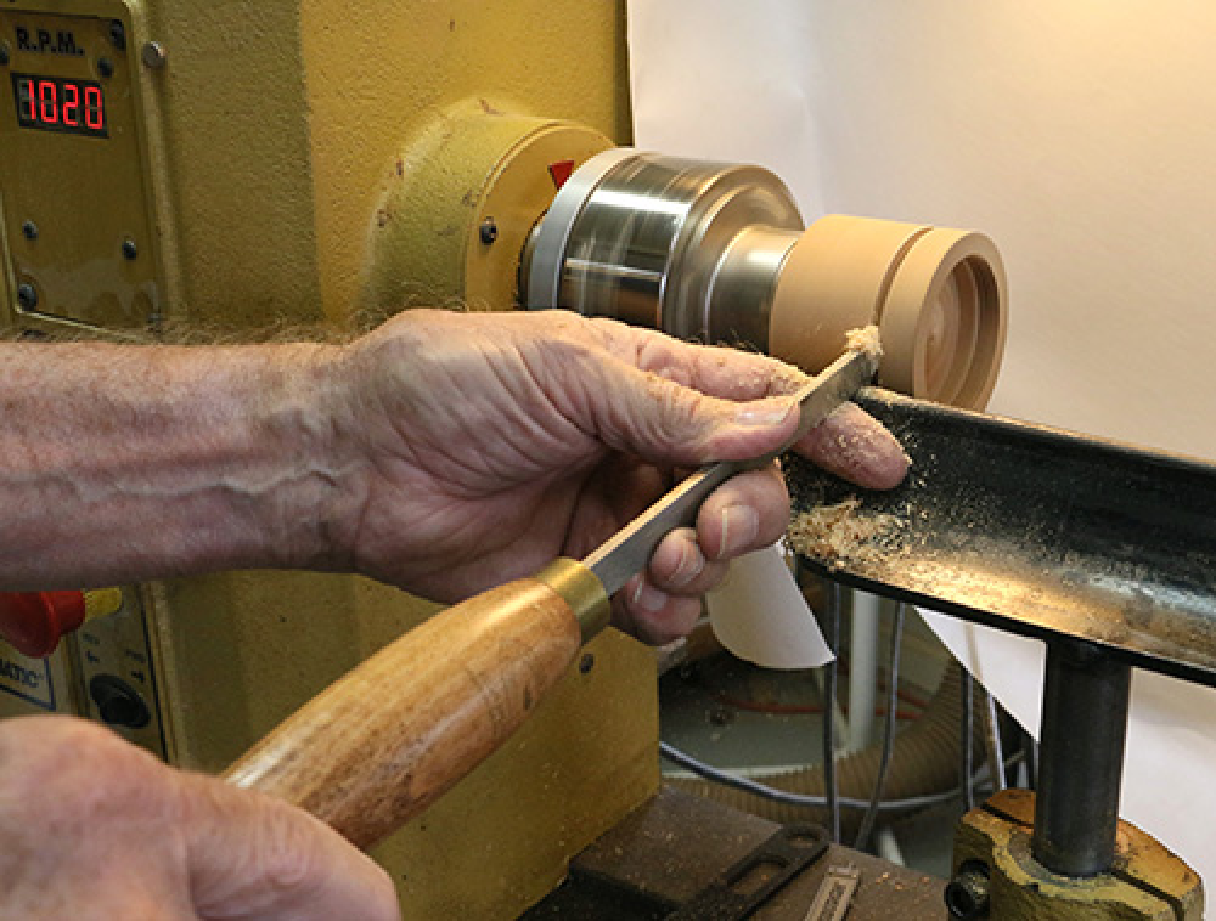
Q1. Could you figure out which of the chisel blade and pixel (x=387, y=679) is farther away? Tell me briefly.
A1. Probably the chisel blade.

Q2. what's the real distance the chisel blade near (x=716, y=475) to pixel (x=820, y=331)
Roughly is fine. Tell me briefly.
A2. I'd say 0.08 m.

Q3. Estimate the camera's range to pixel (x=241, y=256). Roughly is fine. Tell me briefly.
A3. 0.70 m from the camera.

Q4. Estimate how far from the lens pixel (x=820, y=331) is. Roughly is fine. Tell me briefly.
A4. Approximately 0.68 m.

